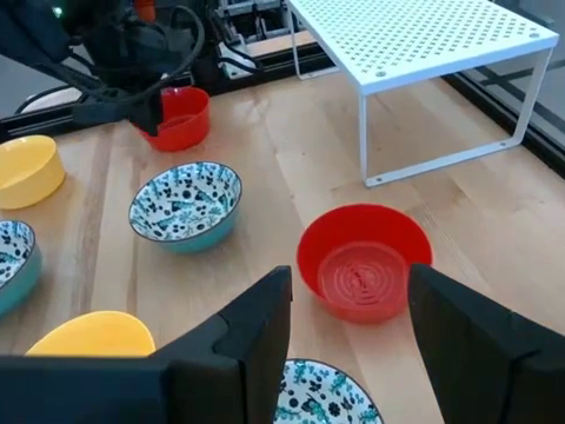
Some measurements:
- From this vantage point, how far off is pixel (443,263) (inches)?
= 14.3
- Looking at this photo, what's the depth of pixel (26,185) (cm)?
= 51.8
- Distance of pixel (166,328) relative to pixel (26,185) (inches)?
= 12.0
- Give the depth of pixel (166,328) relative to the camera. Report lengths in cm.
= 36.9
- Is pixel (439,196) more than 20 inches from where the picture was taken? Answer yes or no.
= no
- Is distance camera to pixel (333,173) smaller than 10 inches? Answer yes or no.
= no
